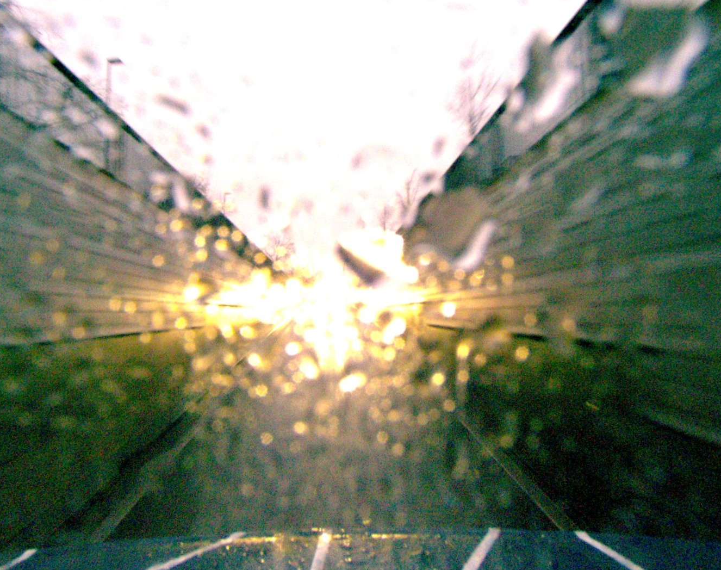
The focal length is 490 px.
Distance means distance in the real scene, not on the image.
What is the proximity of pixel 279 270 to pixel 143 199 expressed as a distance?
69.0ft

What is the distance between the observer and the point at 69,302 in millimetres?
5014

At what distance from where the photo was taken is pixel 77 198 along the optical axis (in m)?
5.18

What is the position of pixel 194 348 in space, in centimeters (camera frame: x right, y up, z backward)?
(-335, -128, -980)

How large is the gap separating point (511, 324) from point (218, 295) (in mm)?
8000

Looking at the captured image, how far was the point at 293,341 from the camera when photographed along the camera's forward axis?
13.1m

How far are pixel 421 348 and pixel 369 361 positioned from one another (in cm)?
169

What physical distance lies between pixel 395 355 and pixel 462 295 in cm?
270

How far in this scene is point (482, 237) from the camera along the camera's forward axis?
6931mm

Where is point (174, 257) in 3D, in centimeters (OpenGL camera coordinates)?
(-327, 48, -853)

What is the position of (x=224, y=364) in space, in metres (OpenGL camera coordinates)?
(-2.65, -1.54, -9.54)

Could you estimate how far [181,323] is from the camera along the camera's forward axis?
29.1ft

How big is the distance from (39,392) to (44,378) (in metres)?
0.14

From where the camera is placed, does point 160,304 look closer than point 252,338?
Yes

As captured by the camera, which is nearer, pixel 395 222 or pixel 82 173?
pixel 82 173

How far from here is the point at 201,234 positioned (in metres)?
11.3

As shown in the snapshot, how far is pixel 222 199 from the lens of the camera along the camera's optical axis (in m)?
58.1

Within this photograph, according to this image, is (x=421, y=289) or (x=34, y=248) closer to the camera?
(x=34, y=248)

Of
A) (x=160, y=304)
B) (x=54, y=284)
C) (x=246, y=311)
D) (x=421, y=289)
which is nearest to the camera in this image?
(x=54, y=284)

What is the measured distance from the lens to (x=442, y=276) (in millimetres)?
9332

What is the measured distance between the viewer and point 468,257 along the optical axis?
7.52 meters

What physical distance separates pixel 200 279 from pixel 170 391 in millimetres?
3598

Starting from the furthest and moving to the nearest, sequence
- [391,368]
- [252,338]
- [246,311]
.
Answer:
[246,311], [252,338], [391,368]
